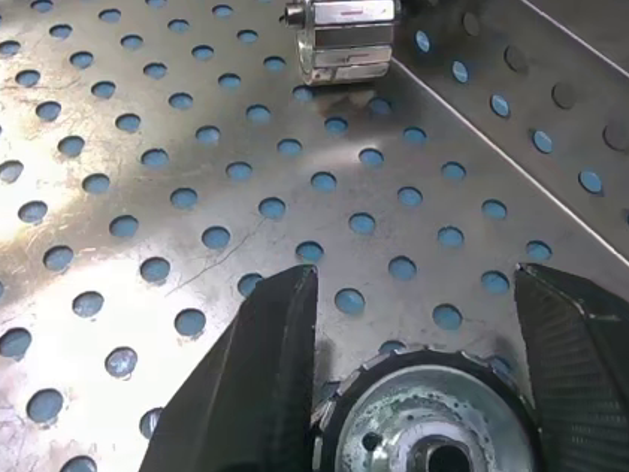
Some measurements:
### How far away from the viewer does the point at (538, 314) sit? I need it in cm. Round it. Spell it out.
nine centimetres

### The point at (85, 421) or the point at (546, 23): which one is nearer the camera?
the point at (85, 421)

### Okay, the point at (133, 350) versus the point at (577, 177): which one's closer to the camera?
the point at (133, 350)

### what depth is the point at (550, 430) at
I need it in cm. Round it. Spell it out.
nine centimetres

### What depth does the camera see the point at (468, 12) at? I need it in cm. Round it. Spell it out.
sixteen centimetres

